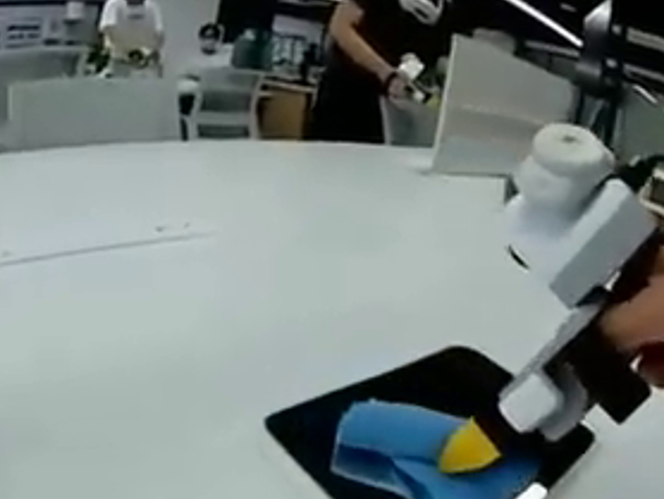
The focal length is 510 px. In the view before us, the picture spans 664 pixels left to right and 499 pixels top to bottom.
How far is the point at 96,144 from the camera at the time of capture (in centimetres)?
110.3

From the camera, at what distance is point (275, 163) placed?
111.3 cm

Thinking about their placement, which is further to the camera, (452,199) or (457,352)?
(452,199)

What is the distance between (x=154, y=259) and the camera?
1.830 ft

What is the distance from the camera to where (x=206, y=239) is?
0.638m

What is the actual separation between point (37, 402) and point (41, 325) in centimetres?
11.1

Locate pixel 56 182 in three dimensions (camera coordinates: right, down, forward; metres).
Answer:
(-0.469, -0.132, 0.782)

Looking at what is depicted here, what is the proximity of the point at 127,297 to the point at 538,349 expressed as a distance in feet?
1.403

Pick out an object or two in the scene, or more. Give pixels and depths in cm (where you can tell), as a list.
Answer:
- round white table (75, 385): 32.5 cm
- dark rectangular mirror (452, 378)

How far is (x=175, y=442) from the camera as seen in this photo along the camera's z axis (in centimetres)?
29.3

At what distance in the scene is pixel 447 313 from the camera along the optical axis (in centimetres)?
54.4

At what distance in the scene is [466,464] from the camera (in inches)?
10.40

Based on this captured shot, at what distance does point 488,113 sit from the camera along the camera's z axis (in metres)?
1.330

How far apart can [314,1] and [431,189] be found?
4.748m

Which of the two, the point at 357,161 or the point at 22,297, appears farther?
the point at 357,161

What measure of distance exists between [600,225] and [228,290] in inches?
15.17

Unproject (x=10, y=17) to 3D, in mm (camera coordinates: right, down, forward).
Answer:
(-3341, -2745, 4339)

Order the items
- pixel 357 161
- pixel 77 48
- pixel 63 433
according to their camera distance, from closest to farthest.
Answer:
pixel 63 433
pixel 357 161
pixel 77 48
